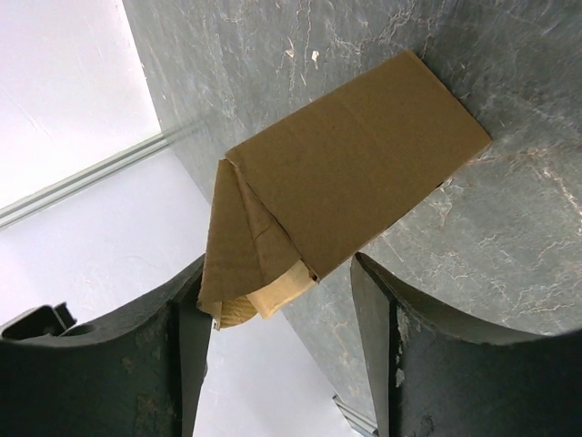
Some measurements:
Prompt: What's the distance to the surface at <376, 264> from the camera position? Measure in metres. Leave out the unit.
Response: 0.131

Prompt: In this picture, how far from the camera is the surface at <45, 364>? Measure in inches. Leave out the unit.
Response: 1.8

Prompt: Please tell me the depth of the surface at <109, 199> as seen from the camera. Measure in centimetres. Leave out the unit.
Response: 81.3

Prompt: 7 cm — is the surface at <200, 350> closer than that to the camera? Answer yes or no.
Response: No.

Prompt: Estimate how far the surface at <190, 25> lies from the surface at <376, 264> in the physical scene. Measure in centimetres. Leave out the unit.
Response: 30.4

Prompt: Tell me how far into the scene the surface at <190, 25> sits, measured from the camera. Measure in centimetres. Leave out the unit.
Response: 32.7

